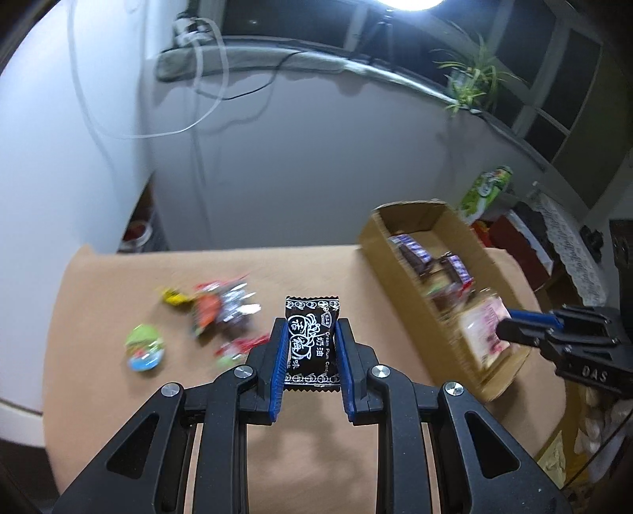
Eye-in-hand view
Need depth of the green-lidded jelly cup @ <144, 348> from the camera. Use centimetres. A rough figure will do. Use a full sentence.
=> The green-lidded jelly cup @ <144, 348> has a depth from the camera of 17 centimetres.
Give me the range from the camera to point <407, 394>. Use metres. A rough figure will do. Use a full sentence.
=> The camera is separated from point <407, 394> by 0.06 metres.
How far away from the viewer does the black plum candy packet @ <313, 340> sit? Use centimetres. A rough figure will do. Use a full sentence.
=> Looking through the camera, the black plum candy packet @ <313, 340> is about 12 centimetres away.
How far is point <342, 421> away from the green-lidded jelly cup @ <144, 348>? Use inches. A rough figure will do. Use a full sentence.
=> Taking depth into account, point <342, 421> and the green-lidded jelly cup @ <144, 348> are 8 inches apart.
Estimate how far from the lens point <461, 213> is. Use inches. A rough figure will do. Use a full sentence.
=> Point <461, 213> is at a depth of 34 inches.
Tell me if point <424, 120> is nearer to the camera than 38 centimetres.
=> No
